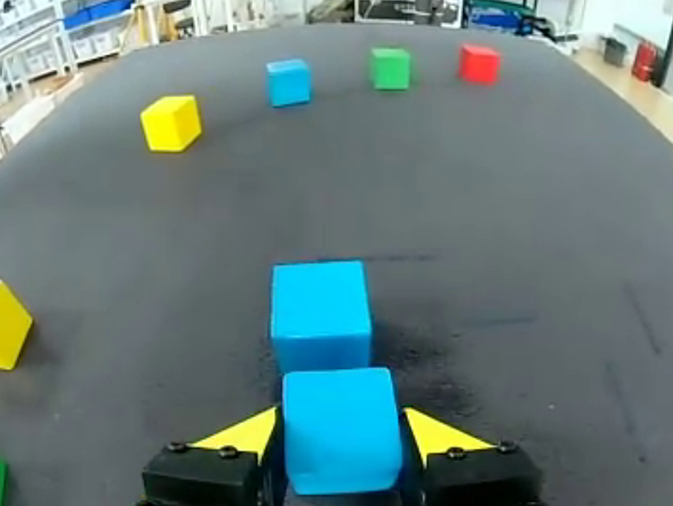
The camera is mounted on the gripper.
In this photo, of the spot at pixel (573, 455) and the spot at pixel (152, 25), the more distant one is the spot at pixel (152, 25).
The range from the camera to the held blue cube near (340, 427) is 9 centimetres.
In camera coordinates, the spot at pixel (173, 2) has a depth of 279 centimetres.
